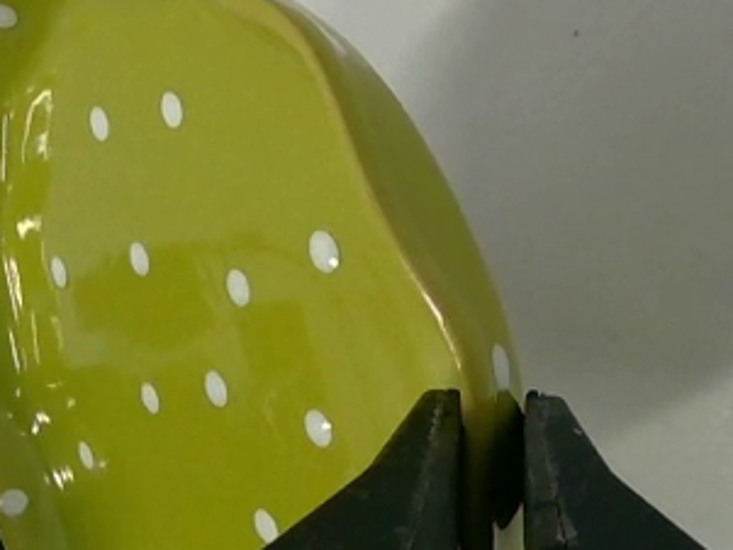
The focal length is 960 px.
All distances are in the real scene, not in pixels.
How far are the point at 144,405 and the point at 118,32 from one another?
0.082m

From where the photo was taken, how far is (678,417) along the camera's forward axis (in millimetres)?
263

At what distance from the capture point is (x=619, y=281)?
10.62 inches

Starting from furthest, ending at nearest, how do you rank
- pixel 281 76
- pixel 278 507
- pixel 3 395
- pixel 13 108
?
pixel 3 395 > pixel 13 108 > pixel 278 507 > pixel 281 76

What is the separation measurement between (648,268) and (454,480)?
158 millimetres

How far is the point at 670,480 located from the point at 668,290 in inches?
2.19

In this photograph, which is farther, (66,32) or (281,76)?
(66,32)

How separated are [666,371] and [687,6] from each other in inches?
3.93

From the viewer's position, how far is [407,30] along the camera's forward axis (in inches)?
12.45

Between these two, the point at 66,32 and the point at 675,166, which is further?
the point at 675,166

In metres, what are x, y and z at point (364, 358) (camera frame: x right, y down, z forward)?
(0.000, 0.015, 0.169)

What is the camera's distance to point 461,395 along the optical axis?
0.132 metres

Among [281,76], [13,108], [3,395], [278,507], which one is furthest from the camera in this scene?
[3,395]

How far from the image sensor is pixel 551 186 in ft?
0.927

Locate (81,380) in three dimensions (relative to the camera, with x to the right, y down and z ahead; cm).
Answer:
(-6.8, 2.6, 24.3)

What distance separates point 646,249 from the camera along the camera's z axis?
10.31 inches

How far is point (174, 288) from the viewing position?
0.680ft

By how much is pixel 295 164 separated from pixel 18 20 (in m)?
0.083

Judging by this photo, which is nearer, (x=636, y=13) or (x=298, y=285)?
(x=298, y=285)

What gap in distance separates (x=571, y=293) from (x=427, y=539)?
0.666ft

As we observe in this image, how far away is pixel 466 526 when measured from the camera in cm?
12.8

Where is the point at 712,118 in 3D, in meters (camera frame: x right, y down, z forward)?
(0.090, -0.041, 0.241)

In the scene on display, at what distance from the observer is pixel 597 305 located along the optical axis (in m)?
0.277
